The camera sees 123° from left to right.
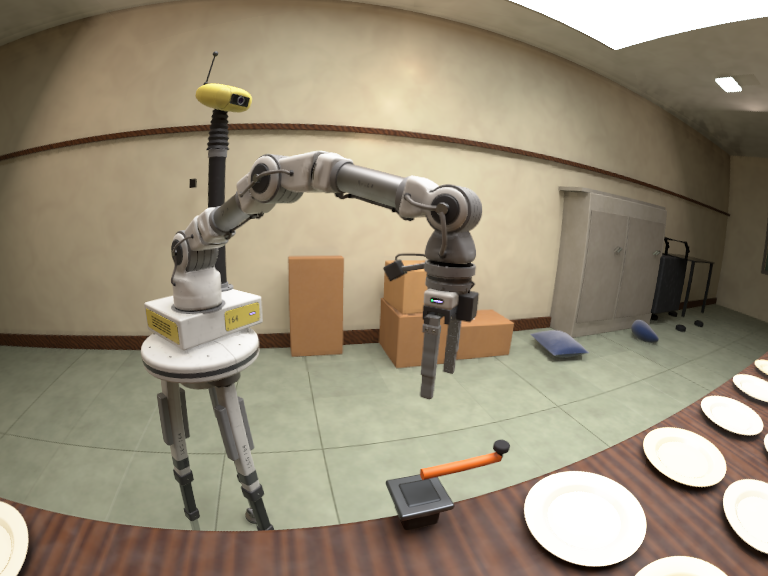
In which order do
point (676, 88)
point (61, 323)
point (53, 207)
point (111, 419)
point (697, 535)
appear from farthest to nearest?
point (676, 88) → point (61, 323) → point (53, 207) → point (111, 419) → point (697, 535)

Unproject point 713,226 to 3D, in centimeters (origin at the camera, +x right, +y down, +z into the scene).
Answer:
(640.6, -119.6, 481.7)

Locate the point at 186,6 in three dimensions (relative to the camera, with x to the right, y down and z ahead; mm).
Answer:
(-1748, -2491, 2138)

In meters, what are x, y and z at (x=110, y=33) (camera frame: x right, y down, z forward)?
(-2.475, -2.303, 1.979)

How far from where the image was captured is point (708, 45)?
1.794m

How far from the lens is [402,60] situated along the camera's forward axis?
2800 millimetres

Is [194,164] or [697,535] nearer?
[697,535]

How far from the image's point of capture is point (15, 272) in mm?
2203

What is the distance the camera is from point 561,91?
3286 mm

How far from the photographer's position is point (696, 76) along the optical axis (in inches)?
96.82

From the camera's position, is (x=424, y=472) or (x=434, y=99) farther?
(x=434, y=99)

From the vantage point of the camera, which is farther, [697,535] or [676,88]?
[676,88]

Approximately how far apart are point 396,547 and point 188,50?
3486 mm

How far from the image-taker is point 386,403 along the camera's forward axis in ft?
7.667

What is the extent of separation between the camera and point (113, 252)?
8.285 ft

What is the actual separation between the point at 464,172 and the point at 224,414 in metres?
3.019

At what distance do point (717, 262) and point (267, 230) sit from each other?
26.859 ft

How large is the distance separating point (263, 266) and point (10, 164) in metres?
2.935

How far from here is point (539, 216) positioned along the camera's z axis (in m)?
3.570

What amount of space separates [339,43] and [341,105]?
0.603m

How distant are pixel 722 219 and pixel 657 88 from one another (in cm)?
395.2

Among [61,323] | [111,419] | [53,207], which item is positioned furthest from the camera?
[61,323]

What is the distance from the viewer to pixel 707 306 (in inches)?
202.81
